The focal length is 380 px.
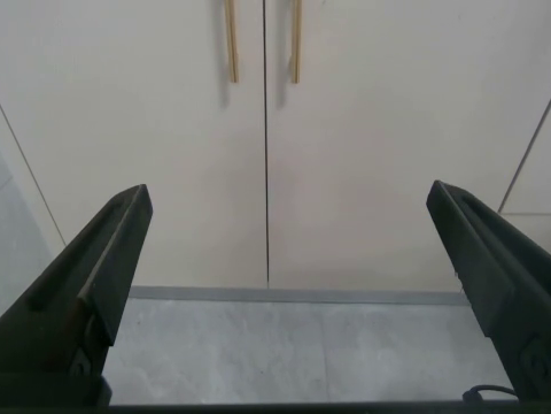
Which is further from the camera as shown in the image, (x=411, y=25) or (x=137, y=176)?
(x=137, y=176)

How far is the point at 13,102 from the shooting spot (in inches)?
20.06

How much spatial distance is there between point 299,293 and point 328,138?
0.414 meters

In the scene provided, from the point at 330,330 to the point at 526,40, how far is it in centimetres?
60.6

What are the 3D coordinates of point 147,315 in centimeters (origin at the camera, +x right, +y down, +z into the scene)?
(-28.2, 23.9, 80.5)

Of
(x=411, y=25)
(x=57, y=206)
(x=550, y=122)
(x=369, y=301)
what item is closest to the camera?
(x=411, y=25)

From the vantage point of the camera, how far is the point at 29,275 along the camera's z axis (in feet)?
2.079

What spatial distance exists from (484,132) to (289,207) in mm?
309

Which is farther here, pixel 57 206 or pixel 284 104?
pixel 57 206

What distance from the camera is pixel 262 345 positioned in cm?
76.6

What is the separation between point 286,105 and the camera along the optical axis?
51.8cm

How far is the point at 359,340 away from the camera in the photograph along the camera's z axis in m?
0.782

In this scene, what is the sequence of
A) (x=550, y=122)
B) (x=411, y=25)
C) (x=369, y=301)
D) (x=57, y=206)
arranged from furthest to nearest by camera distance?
(x=369, y=301) > (x=57, y=206) > (x=550, y=122) > (x=411, y=25)

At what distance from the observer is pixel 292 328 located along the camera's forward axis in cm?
80.0

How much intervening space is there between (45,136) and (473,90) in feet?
2.002

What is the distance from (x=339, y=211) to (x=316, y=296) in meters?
0.287

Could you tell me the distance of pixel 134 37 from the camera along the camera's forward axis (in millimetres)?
462

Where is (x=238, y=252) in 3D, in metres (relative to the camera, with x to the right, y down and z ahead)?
(-0.070, 0.085, 0.689)

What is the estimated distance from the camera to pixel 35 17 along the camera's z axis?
1.463 feet

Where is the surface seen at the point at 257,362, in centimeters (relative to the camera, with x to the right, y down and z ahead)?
(-3.7, 31.0, 73.5)

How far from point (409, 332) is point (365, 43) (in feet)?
1.972

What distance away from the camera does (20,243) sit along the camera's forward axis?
0.609m
